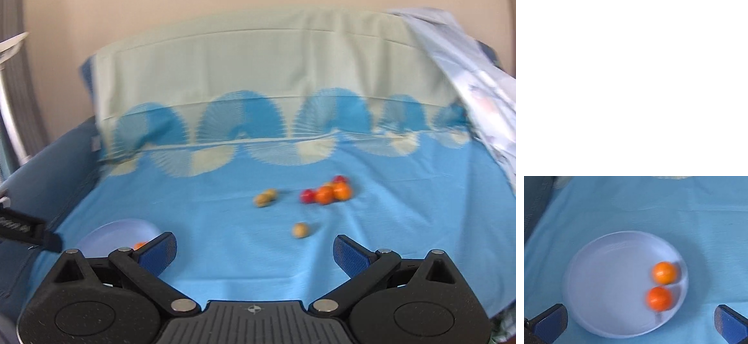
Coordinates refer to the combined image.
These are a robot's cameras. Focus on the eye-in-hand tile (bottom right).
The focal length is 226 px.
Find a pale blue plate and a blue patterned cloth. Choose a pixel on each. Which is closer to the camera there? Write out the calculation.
Pale blue plate: pixel (600, 292), depth ≈ 35.6 cm
Blue patterned cloth: pixel (709, 237), depth ≈ 41.3 cm
Depths: 35.6 < 41.3
Answer: pale blue plate
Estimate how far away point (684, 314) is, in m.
0.328
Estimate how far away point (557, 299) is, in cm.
35.6
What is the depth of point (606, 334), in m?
0.294
